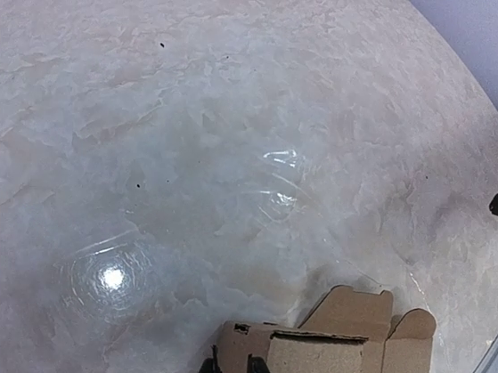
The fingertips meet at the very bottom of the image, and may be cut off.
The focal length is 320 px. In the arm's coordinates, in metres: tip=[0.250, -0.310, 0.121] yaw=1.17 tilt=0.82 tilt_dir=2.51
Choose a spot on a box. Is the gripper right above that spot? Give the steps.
Box: at (352, 368)
Spot straight below the gripper: (194, 343)
Error right in the image ≈ 0.061 m
Error up in the image ≈ -0.010 m
Image right, in the arm's axes = (cos(yaw), sin(yaw)) = (cos(1.17), sin(1.17)) = (0.390, 0.921)
Image up, in the arm's axes = (-sin(yaw), cos(yaw)) = (-0.921, 0.390)
Move = error right · image right + error up · image up = 0.061 · (0.390, 0.921) + (-0.010) · (-0.921, 0.390) = (0.033, 0.052) m
Goal = tip + move = (0.250, -0.310) + (0.033, 0.052) = (0.283, -0.258) m
Distance to move = √(0.033² + 0.052²) = 0.062 m
Lined up (within 0.02 m)? 0.062 ≥ 0.02, so no
